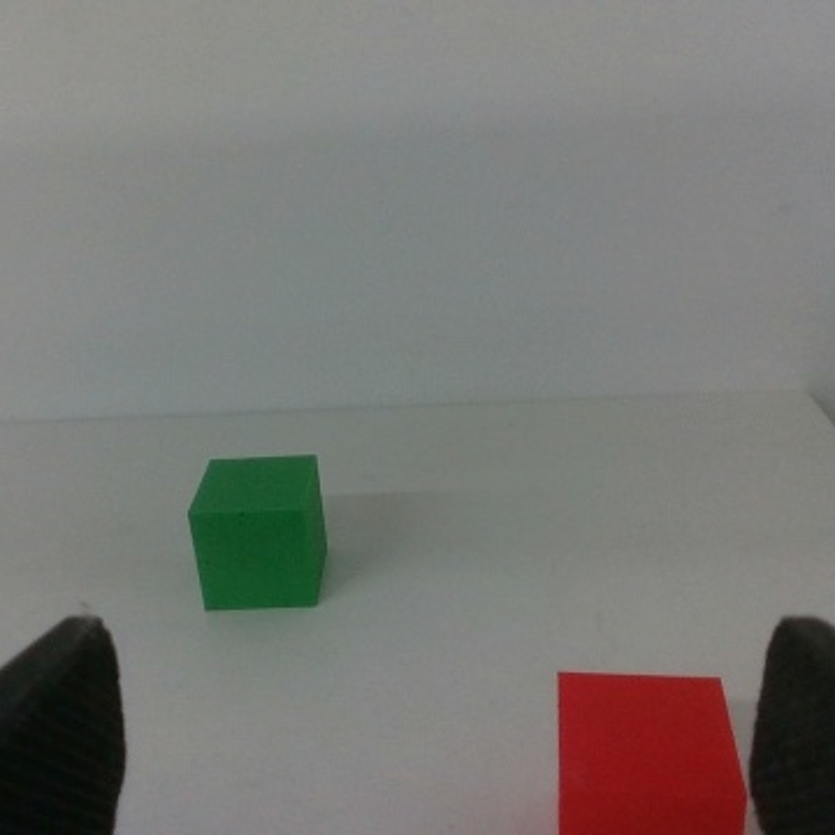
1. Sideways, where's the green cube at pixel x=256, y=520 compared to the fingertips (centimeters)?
6.1 cm left, more or less.
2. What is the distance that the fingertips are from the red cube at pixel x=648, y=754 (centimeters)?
The gap is 19.5 cm.
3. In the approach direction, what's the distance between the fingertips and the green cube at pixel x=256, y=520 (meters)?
0.296 m.
